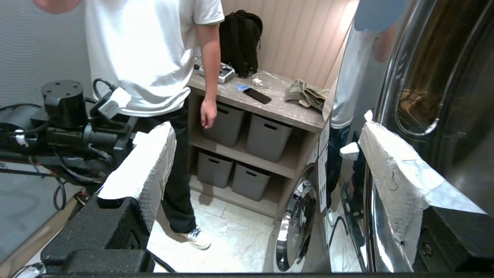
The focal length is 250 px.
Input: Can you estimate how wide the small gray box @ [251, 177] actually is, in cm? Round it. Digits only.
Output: 23
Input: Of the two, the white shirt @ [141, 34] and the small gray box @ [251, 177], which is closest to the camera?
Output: white shirt
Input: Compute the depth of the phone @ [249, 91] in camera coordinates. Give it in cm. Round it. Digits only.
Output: 139
